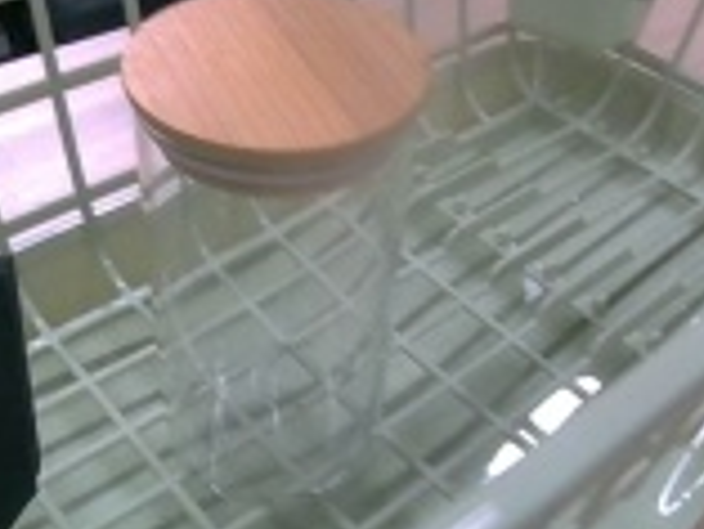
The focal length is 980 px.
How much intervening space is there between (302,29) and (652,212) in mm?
218

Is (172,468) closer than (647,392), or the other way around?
(647,392)

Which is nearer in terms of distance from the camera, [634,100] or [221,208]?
[221,208]

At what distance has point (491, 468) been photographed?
0.31 metres

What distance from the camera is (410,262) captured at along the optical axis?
0.37 metres

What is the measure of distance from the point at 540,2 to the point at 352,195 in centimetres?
22.5

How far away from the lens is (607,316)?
35.4 centimetres

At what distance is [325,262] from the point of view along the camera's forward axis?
0.21 metres

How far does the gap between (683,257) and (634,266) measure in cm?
2.1

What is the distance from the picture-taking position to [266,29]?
0.735 ft

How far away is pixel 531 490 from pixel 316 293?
0.09m

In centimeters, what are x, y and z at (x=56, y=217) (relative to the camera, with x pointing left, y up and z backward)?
(9.8, 1.6, -32.8)

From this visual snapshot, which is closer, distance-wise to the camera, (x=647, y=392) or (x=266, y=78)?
(x=647, y=392)

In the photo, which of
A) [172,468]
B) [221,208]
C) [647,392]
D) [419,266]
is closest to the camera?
[647,392]

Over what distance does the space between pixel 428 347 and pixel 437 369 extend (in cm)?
1.0

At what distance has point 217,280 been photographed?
0.719ft

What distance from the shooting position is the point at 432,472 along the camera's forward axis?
0.31m

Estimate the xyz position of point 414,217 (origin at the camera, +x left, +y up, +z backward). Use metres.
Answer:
(-0.025, 0.019, -0.385)

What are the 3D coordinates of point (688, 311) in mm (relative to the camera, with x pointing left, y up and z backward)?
(-124, -17, -353)

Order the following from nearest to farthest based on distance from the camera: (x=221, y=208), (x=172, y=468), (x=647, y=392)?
1. (x=647, y=392)
2. (x=221, y=208)
3. (x=172, y=468)

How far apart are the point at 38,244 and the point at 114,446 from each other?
0.08 meters

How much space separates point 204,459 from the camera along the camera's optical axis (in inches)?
10.84

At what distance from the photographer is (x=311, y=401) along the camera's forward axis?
0.25 metres
